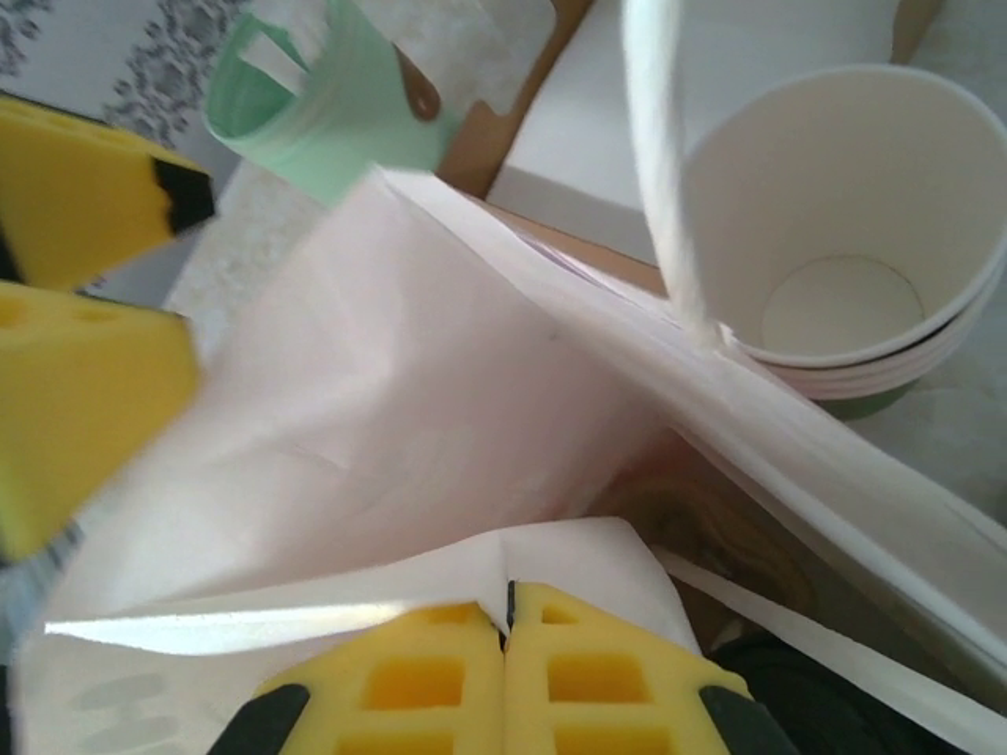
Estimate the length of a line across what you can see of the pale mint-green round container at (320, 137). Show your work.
Actual size ≈ 9.6 cm
Edges: (288, 180), (375, 29)
Size in pixels = sqrt((375 - 288)^2 + (180 - 29)^2) = 174 px
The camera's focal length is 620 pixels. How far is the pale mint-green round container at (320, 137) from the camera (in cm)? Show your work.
Depth = focal length * actual size / size in pixels = 620 * 9.6 / 174 = 34.2 cm
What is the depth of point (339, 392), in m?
0.13
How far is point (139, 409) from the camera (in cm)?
9.9
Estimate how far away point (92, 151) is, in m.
0.17
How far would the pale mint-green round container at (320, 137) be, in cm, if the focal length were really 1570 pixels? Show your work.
Depth = focal length * actual size / size in pixels = 1570 * 9.6 / 174 = 86.6 cm
